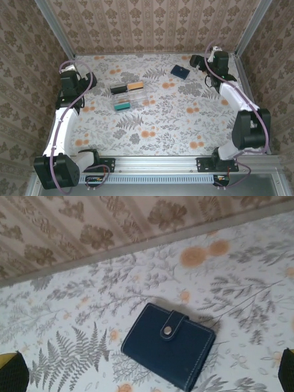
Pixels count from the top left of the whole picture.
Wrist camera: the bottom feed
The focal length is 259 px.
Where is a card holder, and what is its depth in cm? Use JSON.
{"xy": [169, 346], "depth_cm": 31.1}
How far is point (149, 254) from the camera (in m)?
0.44
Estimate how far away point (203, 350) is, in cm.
29.3
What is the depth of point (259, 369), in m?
0.28
